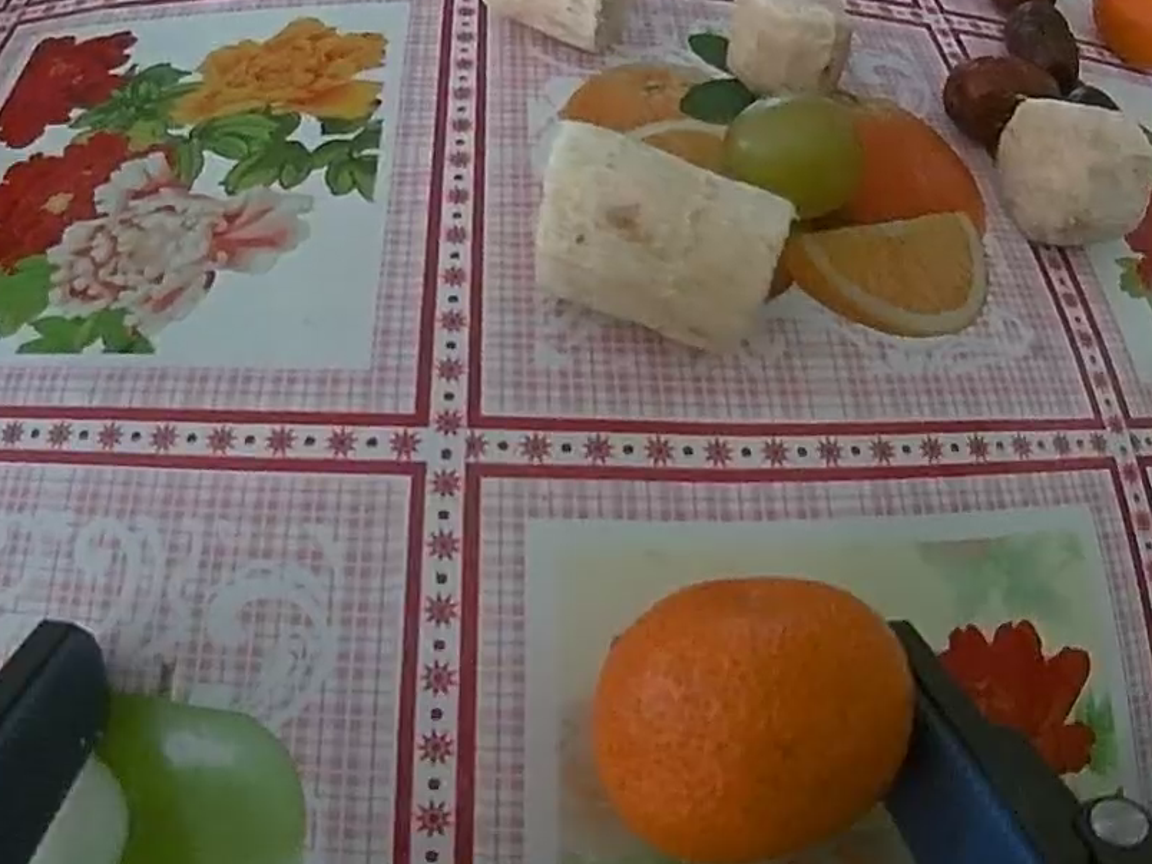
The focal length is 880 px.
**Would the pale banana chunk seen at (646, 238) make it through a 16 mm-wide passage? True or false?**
False.

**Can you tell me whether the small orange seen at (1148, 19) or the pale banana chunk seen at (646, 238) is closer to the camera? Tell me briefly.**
I'd say the pale banana chunk.

